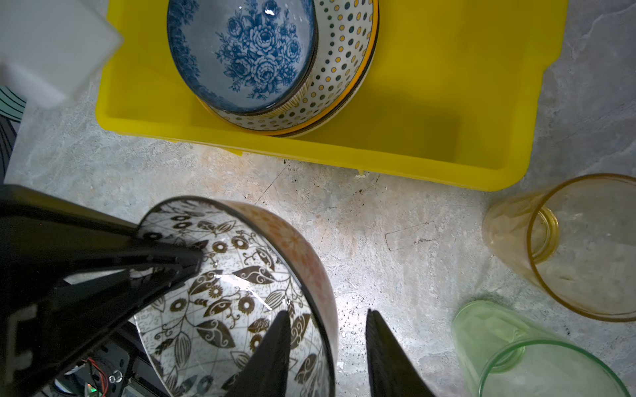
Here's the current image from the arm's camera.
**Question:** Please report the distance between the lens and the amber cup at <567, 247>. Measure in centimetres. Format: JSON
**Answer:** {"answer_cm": 21.0}

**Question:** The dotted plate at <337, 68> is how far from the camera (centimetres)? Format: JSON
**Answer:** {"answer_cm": 23.3}

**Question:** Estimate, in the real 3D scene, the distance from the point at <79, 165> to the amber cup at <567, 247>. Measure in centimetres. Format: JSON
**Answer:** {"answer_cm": 63.2}

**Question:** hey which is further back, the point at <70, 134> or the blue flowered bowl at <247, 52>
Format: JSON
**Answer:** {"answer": "point at <70, 134>"}

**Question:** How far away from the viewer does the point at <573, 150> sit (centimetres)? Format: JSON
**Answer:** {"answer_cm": 21.6}

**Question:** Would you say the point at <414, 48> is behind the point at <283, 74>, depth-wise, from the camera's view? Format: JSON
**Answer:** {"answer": true}

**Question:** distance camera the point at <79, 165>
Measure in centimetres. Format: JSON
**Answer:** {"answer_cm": 34.8}

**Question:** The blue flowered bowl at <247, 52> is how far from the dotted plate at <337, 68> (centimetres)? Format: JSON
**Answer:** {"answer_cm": 8.9}

